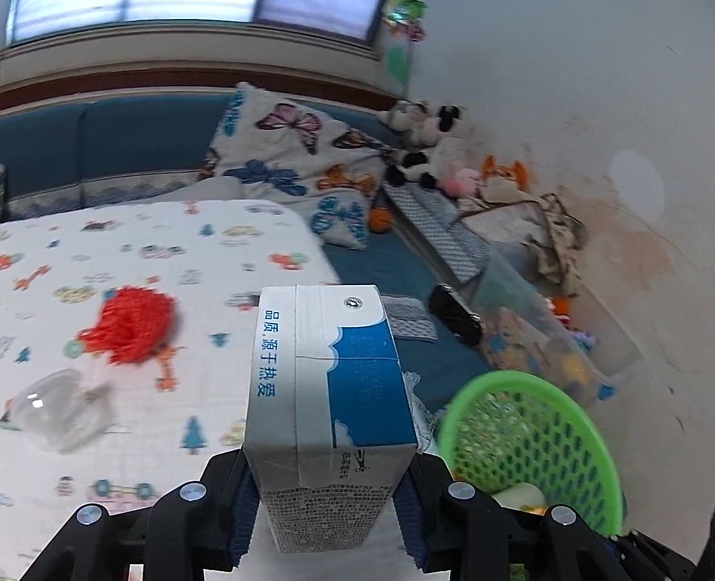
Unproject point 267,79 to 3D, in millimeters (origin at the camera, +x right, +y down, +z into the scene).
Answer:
(-335, -871, 1223)

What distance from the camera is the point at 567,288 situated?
0.833 m

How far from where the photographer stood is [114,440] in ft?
0.629

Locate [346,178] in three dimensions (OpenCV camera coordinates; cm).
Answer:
(-3.0, -37.2, 113.9)

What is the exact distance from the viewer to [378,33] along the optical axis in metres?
1.653

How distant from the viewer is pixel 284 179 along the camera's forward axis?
1.042 metres

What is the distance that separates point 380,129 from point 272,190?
51.9cm

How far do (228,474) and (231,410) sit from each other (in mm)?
187

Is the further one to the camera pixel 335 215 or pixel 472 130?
pixel 472 130

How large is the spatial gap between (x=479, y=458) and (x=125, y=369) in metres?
0.453

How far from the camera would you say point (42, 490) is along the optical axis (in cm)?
13.8

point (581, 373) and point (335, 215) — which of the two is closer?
point (581, 373)

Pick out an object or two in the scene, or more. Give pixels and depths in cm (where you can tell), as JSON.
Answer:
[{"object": "blue-and-white milk carton", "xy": [324, 405], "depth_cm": 8.2}, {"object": "blue sofa", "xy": [105, 140], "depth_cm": 85.0}, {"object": "patterned bed sheet", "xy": [7, 520]}, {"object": "clear plastic cup", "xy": [59, 414]}, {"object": "red mesh net", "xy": [130, 322]}]

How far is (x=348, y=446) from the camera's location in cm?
7.4

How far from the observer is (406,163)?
4.087 ft

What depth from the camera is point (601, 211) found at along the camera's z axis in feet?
2.592

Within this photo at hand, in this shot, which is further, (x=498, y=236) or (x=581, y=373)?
(x=498, y=236)

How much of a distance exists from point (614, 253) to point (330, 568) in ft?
3.154
